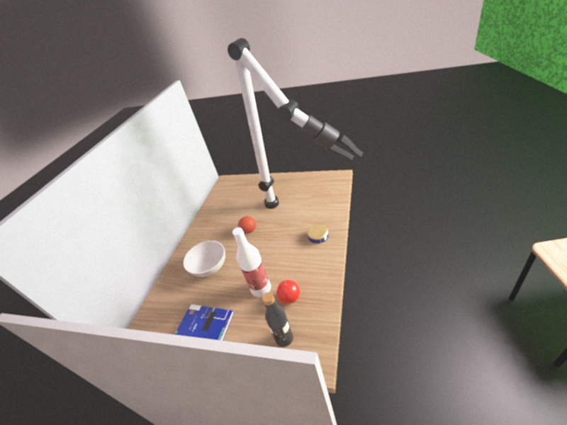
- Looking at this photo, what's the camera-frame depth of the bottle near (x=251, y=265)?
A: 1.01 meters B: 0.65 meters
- A
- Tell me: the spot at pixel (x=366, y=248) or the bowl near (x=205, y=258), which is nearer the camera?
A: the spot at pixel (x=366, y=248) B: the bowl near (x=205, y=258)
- B
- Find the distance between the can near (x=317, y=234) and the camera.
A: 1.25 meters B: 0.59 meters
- A
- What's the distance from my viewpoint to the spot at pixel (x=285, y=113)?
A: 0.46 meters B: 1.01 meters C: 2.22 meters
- B
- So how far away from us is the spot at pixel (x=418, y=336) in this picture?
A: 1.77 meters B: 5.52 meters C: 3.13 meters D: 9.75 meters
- A
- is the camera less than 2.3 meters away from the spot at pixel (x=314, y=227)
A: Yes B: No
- A
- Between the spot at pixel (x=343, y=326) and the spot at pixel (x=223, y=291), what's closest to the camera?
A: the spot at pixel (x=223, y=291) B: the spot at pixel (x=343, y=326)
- A
